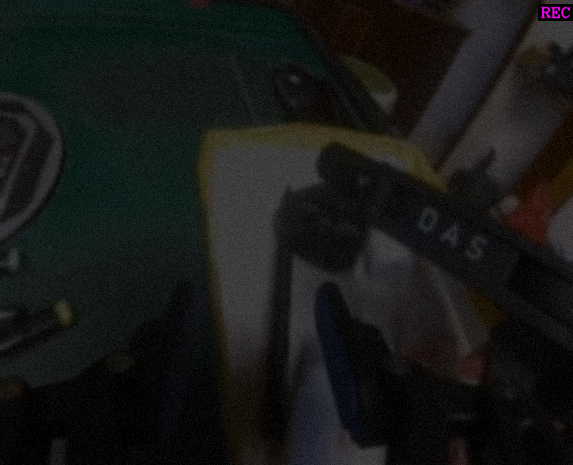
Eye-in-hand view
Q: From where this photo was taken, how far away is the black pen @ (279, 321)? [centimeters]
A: roughly 20.1 centimetres
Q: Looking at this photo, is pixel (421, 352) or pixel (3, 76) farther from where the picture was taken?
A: pixel (3, 76)
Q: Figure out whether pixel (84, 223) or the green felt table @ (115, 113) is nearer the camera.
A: pixel (84, 223)
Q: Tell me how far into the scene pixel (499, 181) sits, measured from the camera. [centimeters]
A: roughly 124.2 centimetres
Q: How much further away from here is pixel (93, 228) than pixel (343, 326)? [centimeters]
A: roughly 11.9 centimetres
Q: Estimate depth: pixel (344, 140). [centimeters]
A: roughly 29.2 centimetres
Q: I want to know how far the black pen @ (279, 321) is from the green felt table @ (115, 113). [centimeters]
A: roughly 22.8 centimetres
